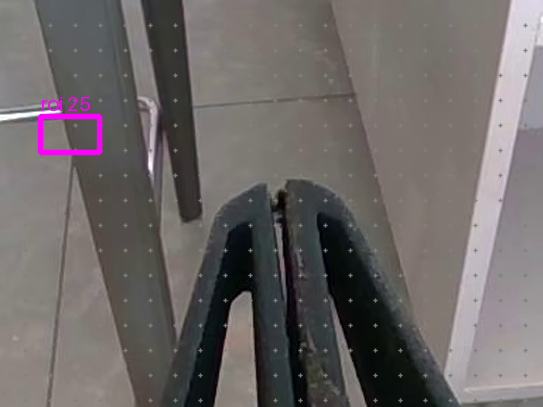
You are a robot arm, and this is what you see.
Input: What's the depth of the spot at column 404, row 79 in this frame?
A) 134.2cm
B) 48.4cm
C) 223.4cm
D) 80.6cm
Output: D)
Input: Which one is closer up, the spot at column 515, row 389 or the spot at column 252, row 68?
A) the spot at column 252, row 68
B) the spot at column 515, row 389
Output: B)
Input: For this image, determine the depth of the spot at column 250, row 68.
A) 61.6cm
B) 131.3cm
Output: B)
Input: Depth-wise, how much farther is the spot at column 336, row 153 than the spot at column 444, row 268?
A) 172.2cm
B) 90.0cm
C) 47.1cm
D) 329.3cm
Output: C)
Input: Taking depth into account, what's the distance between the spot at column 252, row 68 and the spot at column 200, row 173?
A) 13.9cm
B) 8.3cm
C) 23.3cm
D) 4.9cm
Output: C)
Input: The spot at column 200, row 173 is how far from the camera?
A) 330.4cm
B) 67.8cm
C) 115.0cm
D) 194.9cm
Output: C)
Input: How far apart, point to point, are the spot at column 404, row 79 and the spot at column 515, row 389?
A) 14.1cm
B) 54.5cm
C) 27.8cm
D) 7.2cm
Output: C)
